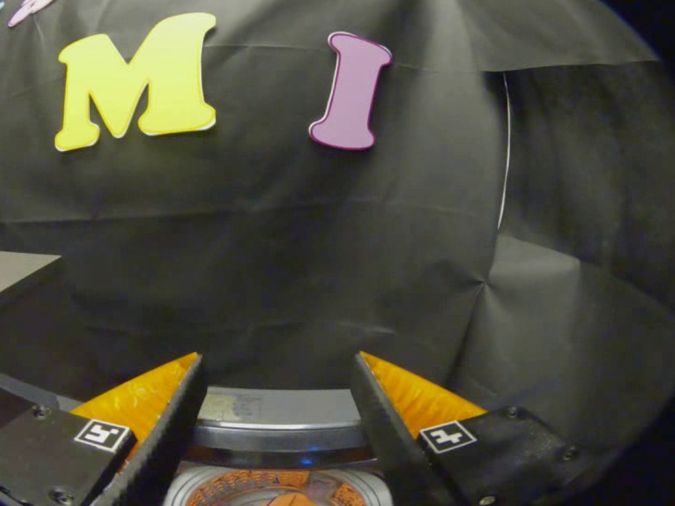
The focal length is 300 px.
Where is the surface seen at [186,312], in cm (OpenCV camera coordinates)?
(-35.6, 16.8, 65.2)

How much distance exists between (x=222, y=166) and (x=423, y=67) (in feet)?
1.651

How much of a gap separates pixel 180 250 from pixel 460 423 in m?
0.632

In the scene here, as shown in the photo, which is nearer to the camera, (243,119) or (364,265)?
(243,119)

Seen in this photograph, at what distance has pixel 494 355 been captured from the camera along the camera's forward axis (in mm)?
582

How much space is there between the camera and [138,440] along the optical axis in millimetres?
59

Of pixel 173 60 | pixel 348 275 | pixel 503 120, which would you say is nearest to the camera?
pixel 173 60

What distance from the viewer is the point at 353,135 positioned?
1.903 ft

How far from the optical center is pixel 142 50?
361 mm

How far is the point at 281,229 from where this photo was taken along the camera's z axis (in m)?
0.635

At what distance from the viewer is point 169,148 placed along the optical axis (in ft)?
1.562

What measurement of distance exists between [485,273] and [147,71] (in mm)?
837

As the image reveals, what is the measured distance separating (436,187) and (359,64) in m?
0.336

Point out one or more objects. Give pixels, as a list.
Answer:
- washing machine [276,436]

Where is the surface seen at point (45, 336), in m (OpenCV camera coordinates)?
(-0.296, 0.104, 0.193)

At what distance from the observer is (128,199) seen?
0.496 m

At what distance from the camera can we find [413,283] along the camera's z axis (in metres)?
0.713

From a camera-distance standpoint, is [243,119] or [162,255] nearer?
[243,119]
